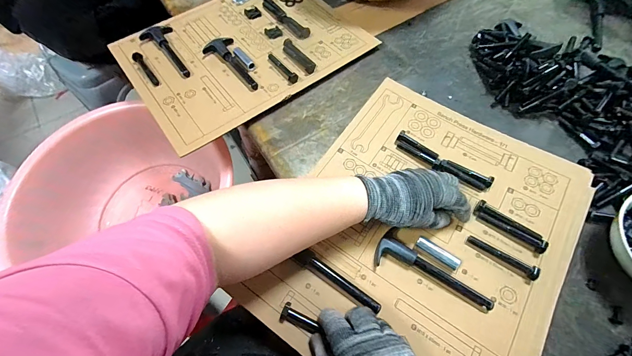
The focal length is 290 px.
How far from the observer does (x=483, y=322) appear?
1.012 feet

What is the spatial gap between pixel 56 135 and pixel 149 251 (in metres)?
0.517

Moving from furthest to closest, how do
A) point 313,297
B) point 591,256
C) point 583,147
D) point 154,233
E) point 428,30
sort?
point 428,30 → point 583,147 → point 591,256 → point 313,297 → point 154,233

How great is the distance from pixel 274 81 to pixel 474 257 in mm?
380

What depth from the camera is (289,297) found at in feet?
1.049

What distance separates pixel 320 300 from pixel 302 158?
196 mm

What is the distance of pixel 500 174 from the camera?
0.392m

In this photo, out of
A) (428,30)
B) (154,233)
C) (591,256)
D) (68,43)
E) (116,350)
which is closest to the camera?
(116,350)

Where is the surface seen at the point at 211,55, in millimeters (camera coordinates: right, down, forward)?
(-182, -214, 512)

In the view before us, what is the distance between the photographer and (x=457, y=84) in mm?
491

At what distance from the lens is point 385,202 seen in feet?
0.985

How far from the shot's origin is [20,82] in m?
1.488

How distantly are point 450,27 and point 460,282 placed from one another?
0.467m

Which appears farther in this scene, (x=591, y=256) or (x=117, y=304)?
(x=591, y=256)

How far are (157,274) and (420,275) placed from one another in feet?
0.885

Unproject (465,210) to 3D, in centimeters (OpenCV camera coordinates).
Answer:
(17.0, 3.6, 33.2)

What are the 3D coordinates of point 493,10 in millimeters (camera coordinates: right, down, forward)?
(349, -330, 578)

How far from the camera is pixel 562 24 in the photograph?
22.42 inches

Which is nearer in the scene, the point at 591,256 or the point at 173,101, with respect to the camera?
the point at 591,256

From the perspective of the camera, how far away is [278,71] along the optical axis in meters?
0.489

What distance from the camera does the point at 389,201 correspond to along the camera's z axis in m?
0.302

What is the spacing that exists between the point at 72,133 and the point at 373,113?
53.1cm

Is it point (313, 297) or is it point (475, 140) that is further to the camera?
point (475, 140)
